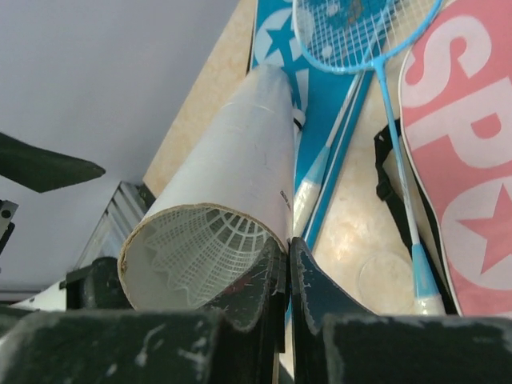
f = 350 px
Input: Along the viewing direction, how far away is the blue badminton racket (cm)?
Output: 43.9 centimeters
